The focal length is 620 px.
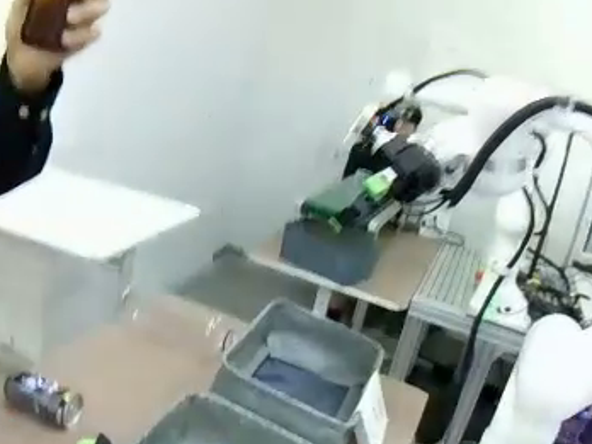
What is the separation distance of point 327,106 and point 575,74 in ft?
4.843

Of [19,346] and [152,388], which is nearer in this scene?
[152,388]

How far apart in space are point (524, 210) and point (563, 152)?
1.203 metres

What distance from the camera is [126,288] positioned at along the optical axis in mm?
1785

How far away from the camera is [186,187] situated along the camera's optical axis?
340.6 cm

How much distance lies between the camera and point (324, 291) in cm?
223.6

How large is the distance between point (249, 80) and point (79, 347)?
2907 millimetres

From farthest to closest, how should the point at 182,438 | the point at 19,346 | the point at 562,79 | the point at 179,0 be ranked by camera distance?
the point at 562,79 > the point at 179,0 > the point at 19,346 > the point at 182,438

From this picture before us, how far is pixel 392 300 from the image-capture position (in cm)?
202.2

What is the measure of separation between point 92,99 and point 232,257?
197.9 centimetres

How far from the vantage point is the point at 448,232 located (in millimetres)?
2988

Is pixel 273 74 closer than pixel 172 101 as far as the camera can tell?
No

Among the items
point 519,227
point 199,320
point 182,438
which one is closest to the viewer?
point 182,438

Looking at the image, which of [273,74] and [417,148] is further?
[273,74]

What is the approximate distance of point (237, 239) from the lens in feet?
13.488

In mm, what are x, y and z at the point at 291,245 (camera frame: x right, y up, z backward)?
(-14, -84, -2191)

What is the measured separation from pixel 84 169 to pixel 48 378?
5.805 ft

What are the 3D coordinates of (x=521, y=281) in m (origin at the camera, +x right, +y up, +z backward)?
(0.856, -0.206, -2.229)

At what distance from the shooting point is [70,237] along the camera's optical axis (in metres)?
1.501

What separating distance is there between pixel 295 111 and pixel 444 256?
1564 millimetres

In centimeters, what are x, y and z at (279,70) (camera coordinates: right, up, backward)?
(-8.9, 93.5, -373.6)

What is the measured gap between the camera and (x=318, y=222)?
2.206 metres

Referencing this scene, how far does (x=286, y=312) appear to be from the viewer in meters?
1.113
